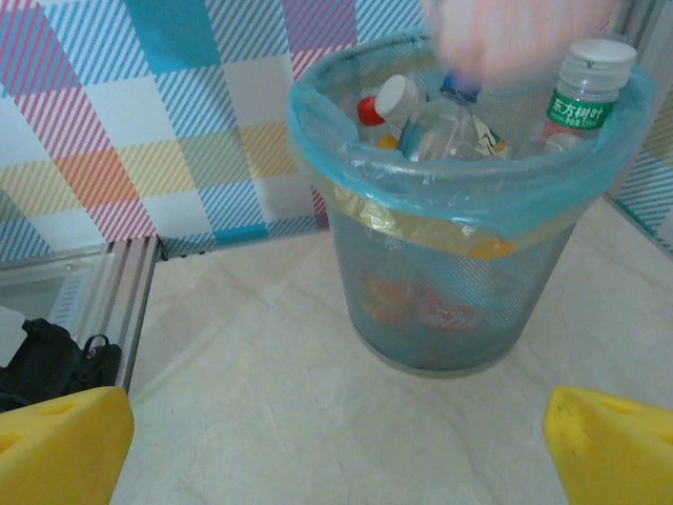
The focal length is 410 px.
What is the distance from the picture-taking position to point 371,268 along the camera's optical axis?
0.358m

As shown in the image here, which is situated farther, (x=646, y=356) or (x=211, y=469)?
(x=646, y=356)

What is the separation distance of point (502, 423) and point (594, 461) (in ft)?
1.241

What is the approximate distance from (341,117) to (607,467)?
263 mm

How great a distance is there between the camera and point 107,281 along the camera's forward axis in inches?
24.05

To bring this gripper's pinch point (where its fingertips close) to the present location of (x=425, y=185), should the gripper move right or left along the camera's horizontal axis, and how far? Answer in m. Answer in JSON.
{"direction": "right", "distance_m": 0.055}

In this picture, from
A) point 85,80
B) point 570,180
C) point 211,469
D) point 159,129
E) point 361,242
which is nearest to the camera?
point 570,180

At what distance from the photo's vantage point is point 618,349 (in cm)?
45.5

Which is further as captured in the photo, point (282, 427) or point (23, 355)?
point (282, 427)

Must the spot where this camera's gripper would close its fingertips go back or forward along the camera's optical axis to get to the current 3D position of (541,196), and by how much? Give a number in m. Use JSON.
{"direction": "forward", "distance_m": 0.162}

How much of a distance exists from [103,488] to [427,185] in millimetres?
216

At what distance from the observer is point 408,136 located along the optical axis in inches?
13.02

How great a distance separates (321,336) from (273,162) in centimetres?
27.5

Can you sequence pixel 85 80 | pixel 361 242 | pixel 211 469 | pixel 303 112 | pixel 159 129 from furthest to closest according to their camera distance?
1. pixel 159 129
2. pixel 85 80
3. pixel 211 469
4. pixel 361 242
5. pixel 303 112

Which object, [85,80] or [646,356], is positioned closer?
[646,356]

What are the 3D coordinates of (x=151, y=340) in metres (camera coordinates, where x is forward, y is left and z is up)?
(0.527, 0.230, -0.111)

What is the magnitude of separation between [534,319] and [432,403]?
169mm

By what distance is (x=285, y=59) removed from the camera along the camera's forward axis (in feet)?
1.720

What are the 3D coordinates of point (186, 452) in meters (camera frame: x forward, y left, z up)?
(0.420, 0.148, -0.204)

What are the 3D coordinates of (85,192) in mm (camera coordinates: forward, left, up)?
(607, 364, 92)

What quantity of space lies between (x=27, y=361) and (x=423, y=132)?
0.382 metres

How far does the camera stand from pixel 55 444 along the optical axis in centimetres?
6.9

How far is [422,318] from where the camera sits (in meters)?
0.374

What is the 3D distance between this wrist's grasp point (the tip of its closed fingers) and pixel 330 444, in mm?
355

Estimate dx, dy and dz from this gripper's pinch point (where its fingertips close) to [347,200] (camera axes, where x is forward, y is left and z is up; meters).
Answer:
(0.196, -0.010, 0.072)

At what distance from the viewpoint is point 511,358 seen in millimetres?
459

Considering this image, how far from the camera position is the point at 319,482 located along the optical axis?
388 mm
